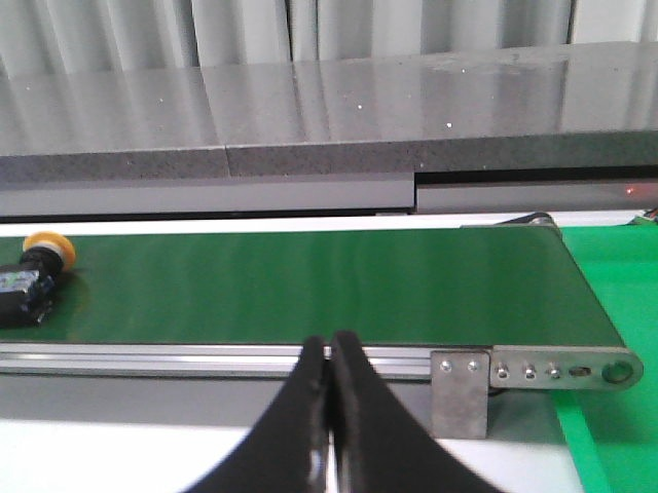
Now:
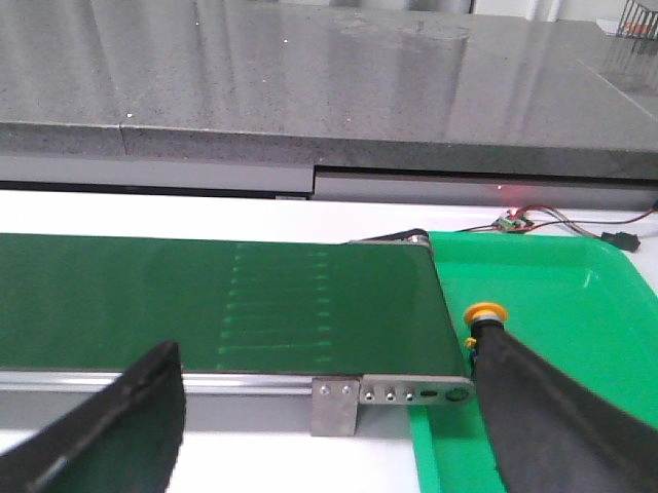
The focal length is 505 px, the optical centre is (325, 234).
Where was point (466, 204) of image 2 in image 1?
[591, 209]
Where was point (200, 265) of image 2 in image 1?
[302, 252]
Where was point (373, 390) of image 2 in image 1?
[507, 366]
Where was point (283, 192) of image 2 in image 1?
[383, 208]
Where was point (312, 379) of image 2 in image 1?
[430, 353]
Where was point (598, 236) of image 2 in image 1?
out of view
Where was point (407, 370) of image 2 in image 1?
[549, 341]
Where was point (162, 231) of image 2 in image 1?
hidden
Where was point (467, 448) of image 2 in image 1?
[636, 452]
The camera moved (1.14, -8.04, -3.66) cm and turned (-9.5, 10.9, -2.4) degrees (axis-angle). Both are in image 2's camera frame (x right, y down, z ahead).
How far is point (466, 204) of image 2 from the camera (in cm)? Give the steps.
Same point in image 1: (591, 209)
Lens distortion: small
With the camera's turn undone = (591, 209) rotated by (9.5, -10.9, 2.4) degrees = (484, 137)
Disparity in y = 137 - 204 = -67 px
Pixels from centre = 137 - 234 = -97 px
Depth = (focal length * move down - pixels from centre * move ahead) / disparity = (505 * (-8.04) - (-97) * (-3.66)) / (-67) = (-4060.2 - 355.02) / (-67) = -4415.22 / (-67) = 65.9 cm
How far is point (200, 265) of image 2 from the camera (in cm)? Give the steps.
Same point in image 1: (302, 252)
Lens distortion: small
With the camera's turn undone = (302, 252) rotated by (9.5, -10.9, 2.4) degrees = (204, 164)
Disparity in y = 164 - 265 = -101 px
Pixels from centre = 164 - 234 = -70 px
Depth = (focal length * move down - pixels from centre * move ahead) / disparity = (505 * (-8.04) - (-70) * (-3.66)) / (-101) = (-4060.2 - 256.2) / (-101) = -4316.4 / (-101) = 42.7 cm
